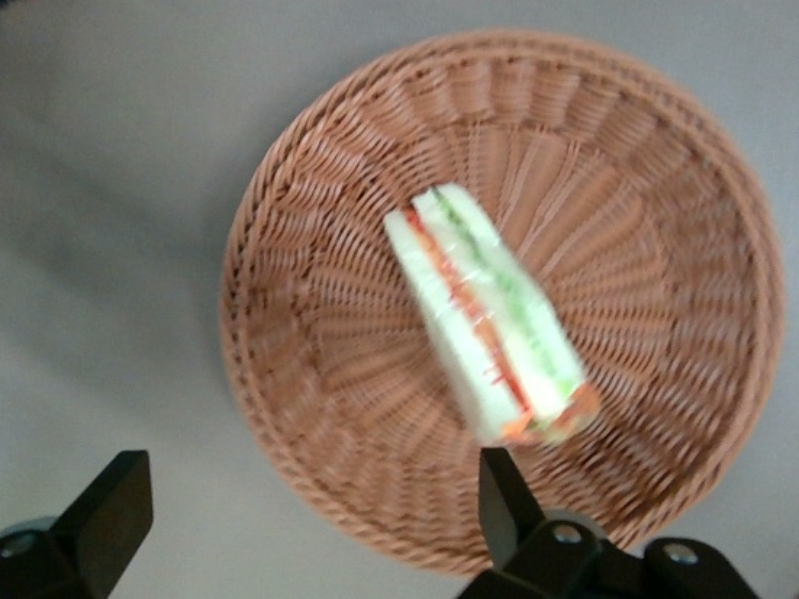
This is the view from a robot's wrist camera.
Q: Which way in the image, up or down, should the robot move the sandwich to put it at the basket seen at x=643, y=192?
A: up
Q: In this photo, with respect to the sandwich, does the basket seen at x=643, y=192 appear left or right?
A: right
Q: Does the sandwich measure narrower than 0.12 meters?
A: Yes.
